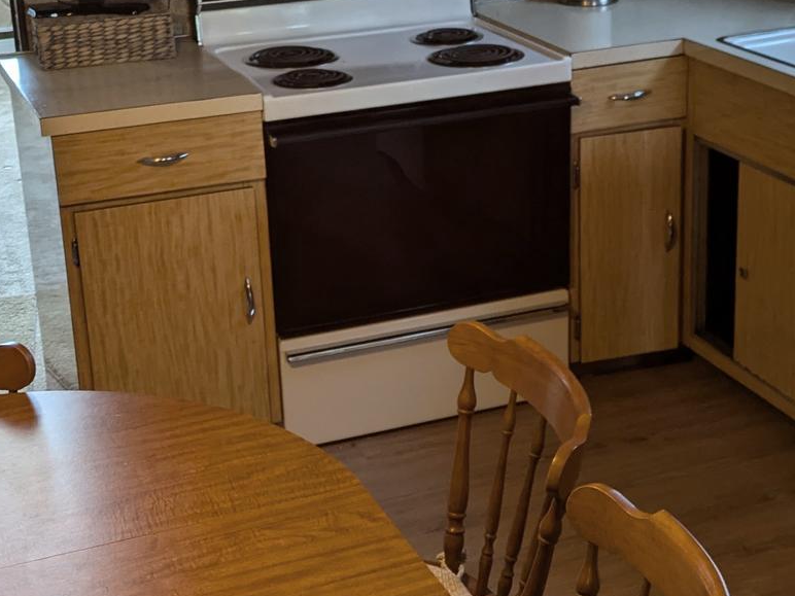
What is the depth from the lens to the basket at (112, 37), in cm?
378.1
